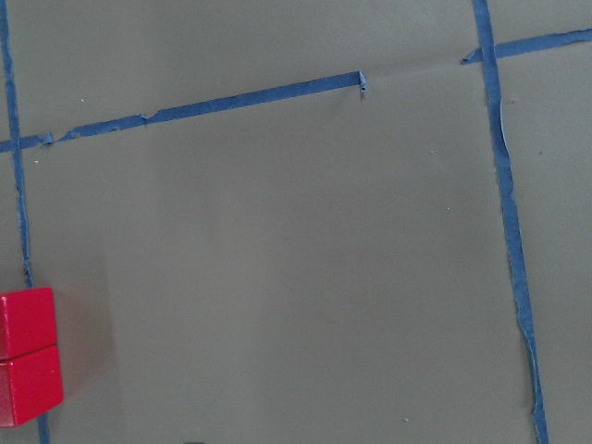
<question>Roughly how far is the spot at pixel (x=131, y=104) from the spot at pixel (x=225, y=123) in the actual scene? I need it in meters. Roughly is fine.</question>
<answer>0.08 m</answer>
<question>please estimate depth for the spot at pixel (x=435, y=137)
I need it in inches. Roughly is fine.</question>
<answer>12 in</answer>
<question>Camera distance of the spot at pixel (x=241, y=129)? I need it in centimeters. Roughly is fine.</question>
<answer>34 cm</answer>
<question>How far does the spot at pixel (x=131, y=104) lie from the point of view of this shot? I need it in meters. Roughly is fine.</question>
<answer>0.36 m</answer>
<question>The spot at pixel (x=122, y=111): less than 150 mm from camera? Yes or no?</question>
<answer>no</answer>
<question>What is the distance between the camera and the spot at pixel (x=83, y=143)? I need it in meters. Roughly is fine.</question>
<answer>0.37 m</answer>
